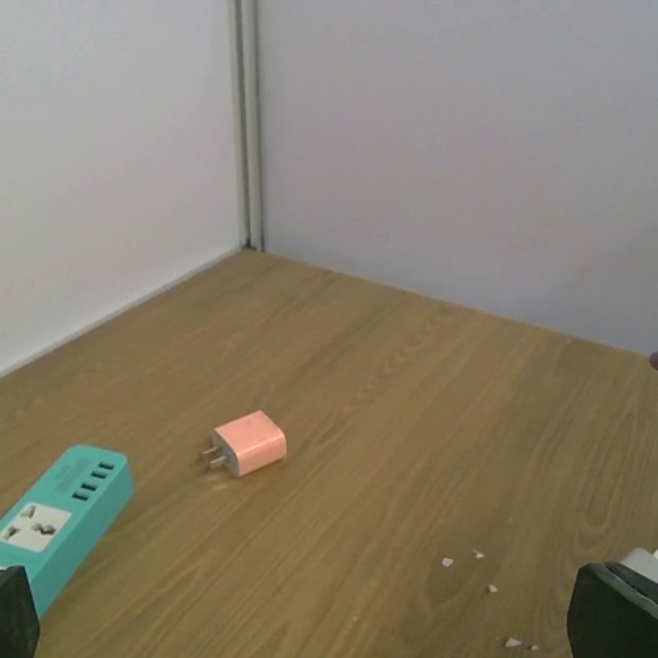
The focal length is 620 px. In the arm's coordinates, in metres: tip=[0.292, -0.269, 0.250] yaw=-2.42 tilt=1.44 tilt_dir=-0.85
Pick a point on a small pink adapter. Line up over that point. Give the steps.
Small pink adapter: at (247, 441)
Spot straight below the gripper: below the image
Offset right in the image ≈ -0.036 m
Offset up in the image ≈ 0.302 m
Image right, in the arm's axes = (cos(yaw), sin(yaw)) = (cos(-2.42), sin(-2.42)) = (-0.751, -0.661)
Image up, in the arm's axes = (-sin(yaw), cos(yaw)) = (0.661, -0.751)
Move = offset right * image right + offset up * image up = -0.036 * (-0.751, -0.661) + 0.302 * (0.661, -0.751) = (0.227, -0.203) m
Goal = tip + move = (0.292, -0.269) + (0.227, -0.203) = (0.519, -0.472) m
Distance to move = sqrt(0.227^2 + (-0.203)^2) = 0.305 m
Lined up before the move (within 0.02 m)? 0.305 >= 0.02, so no
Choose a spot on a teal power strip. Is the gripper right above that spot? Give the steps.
Teal power strip: at (52, 528)
Spot straight below the gripper: below the image
Offset right in the image ≈ -0.153 m
Offset up in the image ≈ 0.214 m
Image right, in the arm's axes = (cos(yaw), sin(yaw)) = (cos(-2.42), sin(-2.42)) = (-0.751, -0.661)
Image up, in the arm's axes = (-sin(yaw), cos(yaw)) = (0.661, -0.751)
Move = offset right * image right + offset up * image up = -0.153 * (-0.751, -0.661) + 0.214 * (0.661, -0.751) = (0.256, -0.060) m
Goal = tip + move = (0.292, -0.269) + (0.256, -0.060) = (0.548, -0.329) m
Distance to move = sqrt(0.256^2 + (-0.060)^2) = 0.263 m
Lined up (within 0.02 m)? 0.263 >= 0.02, so no
